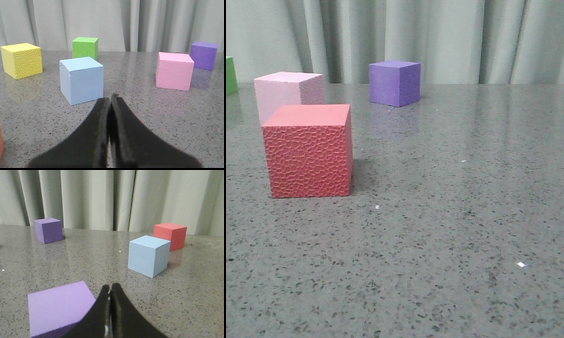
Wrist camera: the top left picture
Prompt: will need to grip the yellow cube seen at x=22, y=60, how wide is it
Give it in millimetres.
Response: About 85 mm.

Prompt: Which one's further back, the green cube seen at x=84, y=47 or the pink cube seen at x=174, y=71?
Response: The green cube.

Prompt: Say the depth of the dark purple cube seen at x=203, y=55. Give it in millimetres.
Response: About 495 mm.

